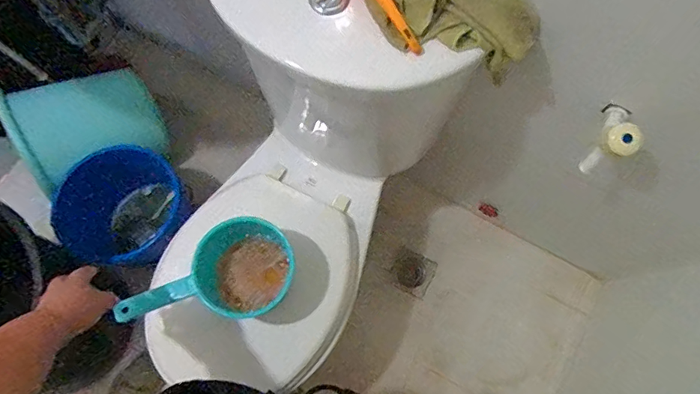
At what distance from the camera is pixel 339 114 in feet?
2.812

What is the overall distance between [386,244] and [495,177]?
1.046 feet

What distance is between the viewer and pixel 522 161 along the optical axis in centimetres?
110.6

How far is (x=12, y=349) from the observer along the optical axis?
0.427 metres

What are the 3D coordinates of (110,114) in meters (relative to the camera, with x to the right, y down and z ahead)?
(-0.635, -0.219, 1.221)

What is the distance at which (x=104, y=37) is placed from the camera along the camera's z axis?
1041mm

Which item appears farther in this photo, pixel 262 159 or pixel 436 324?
pixel 436 324

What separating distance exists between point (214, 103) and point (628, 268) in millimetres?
1107

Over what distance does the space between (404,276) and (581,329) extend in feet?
1.418

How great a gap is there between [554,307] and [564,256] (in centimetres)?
12.7

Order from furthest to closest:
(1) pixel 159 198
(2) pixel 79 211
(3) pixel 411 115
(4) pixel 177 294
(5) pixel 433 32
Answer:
(1) pixel 159 198 → (2) pixel 79 211 → (3) pixel 411 115 → (4) pixel 177 294 → (5) pixel 433 32

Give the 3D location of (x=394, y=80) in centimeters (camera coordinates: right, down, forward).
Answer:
(5.1, -13.4, 53.2)

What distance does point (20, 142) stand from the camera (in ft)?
3.865

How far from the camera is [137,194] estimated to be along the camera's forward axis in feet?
3.816

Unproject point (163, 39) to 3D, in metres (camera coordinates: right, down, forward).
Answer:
(-0.456, -0.385, 1.125)

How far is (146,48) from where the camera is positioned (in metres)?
1.123

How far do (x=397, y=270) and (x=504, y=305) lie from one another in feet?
0.896

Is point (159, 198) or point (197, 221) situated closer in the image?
point (197, 221)

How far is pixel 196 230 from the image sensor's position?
0.854 m

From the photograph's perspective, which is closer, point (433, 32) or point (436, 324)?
point (433, 32)

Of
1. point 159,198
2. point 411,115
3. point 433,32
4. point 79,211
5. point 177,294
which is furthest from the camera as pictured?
point 159,198

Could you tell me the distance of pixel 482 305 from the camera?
1.138 m

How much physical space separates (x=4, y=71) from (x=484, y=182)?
1.125 m
